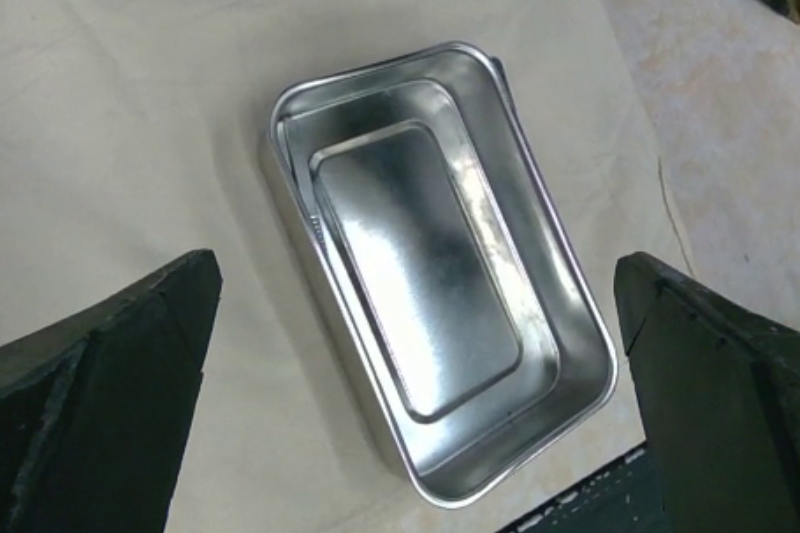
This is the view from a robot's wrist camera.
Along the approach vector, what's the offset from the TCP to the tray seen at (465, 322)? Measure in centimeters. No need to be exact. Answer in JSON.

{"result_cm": 13}

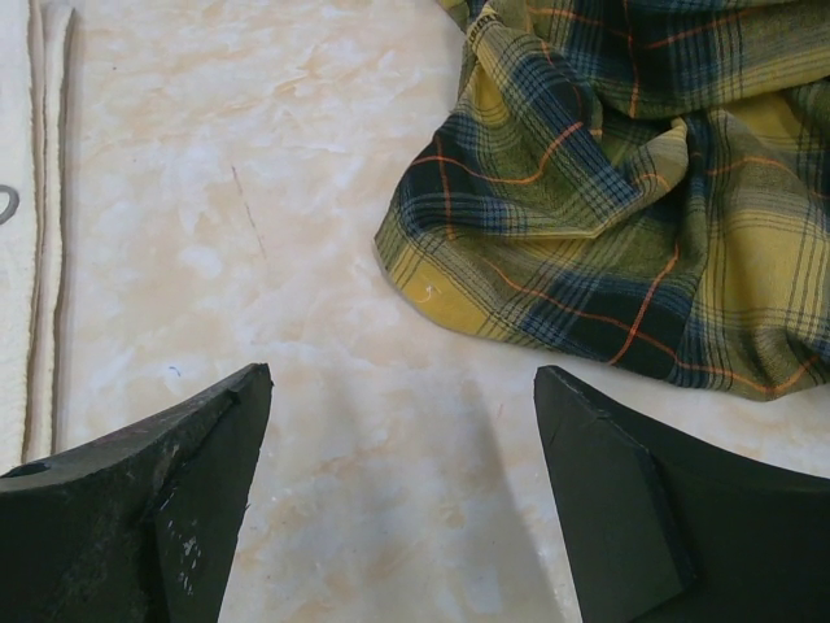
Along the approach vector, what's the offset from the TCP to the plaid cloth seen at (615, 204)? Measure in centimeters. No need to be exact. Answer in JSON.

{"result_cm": 9}

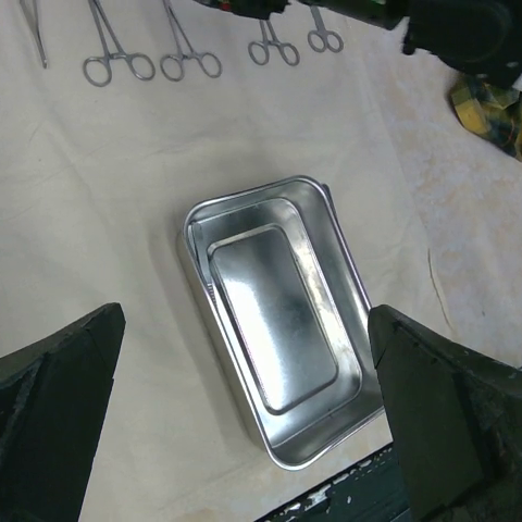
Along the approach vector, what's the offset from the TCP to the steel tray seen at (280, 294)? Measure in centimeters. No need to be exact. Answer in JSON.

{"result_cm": 17}

